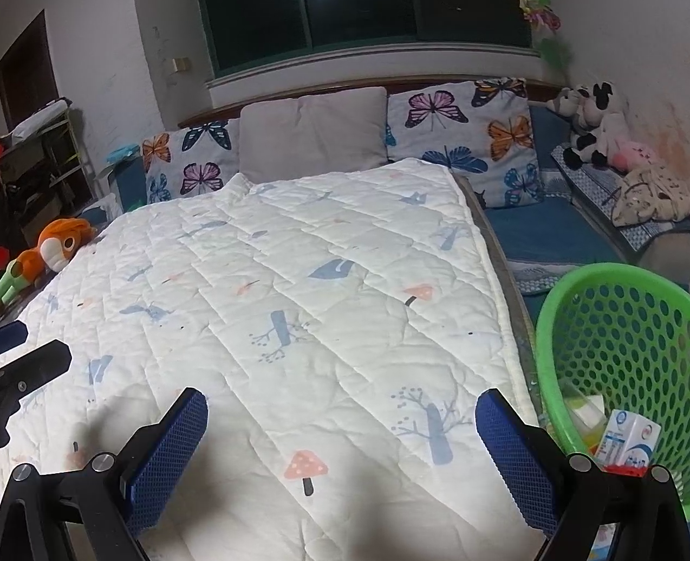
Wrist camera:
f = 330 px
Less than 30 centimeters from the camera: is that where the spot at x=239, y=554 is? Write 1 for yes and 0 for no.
1
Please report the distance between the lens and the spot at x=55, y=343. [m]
0.126 meters
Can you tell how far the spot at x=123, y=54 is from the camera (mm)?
1153 millimeters
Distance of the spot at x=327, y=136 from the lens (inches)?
44.0 inches
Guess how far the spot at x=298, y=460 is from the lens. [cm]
18.8 centimeters
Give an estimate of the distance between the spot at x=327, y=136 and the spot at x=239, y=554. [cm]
119.0 centimeters
